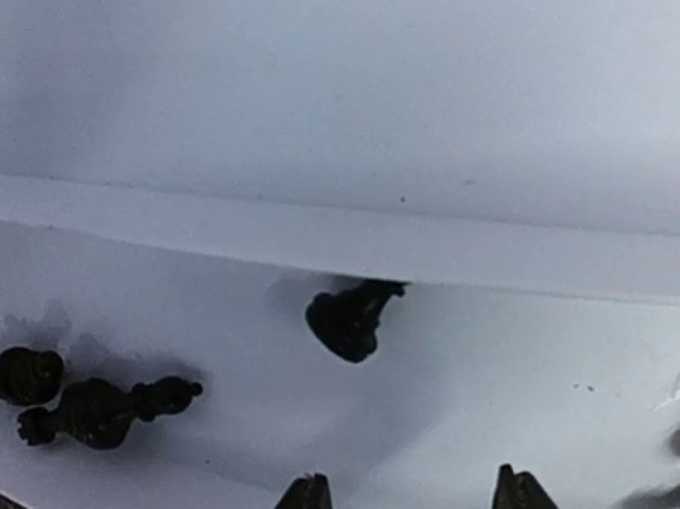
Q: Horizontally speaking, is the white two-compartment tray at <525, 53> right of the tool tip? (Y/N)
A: Y
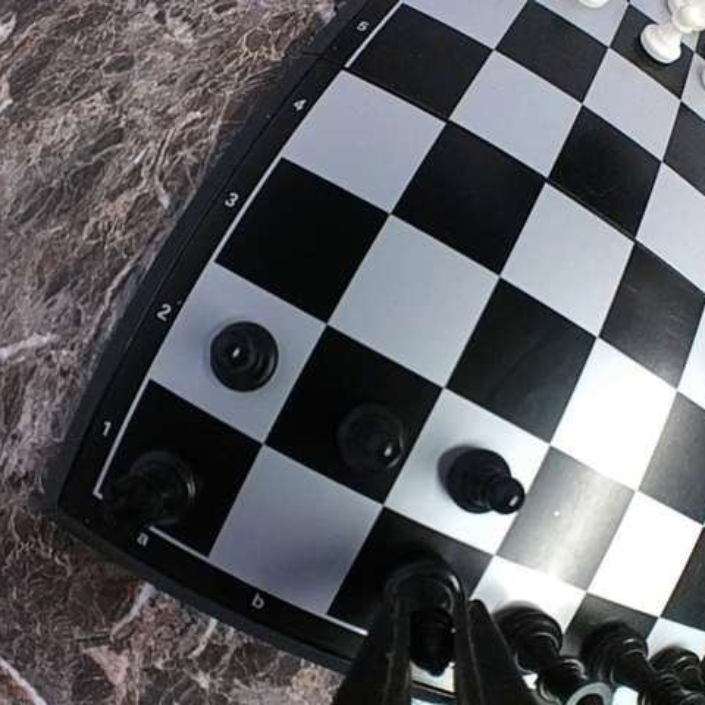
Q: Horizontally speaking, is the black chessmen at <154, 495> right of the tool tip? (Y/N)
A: N
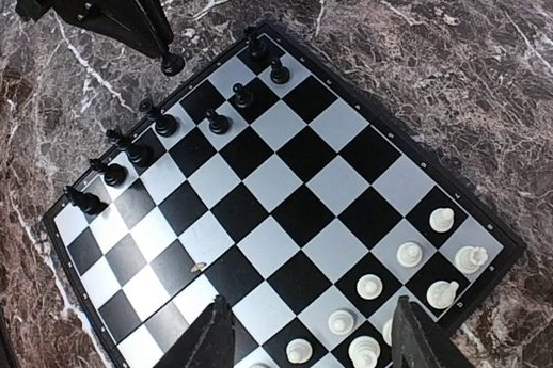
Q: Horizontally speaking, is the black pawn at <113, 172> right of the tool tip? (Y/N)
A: N
